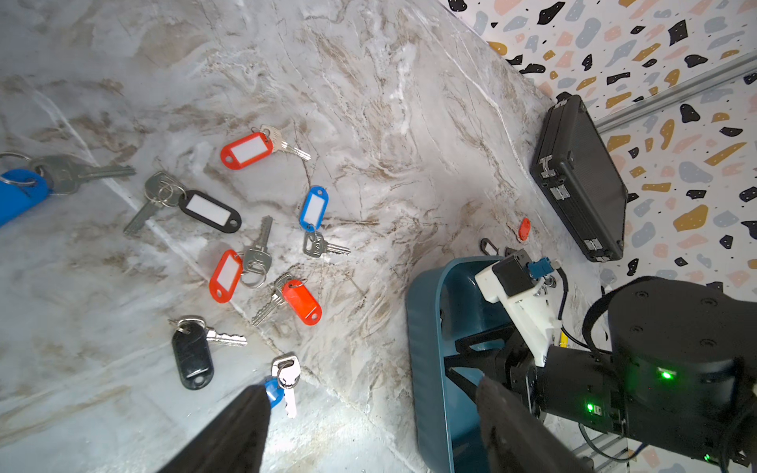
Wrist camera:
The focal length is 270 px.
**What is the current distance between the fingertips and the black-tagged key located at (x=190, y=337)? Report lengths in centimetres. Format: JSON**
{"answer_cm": 18.2}

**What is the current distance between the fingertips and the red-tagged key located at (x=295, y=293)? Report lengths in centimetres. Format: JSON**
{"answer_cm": 17.4}

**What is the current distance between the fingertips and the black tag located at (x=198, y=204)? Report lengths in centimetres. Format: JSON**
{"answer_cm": 20.9}

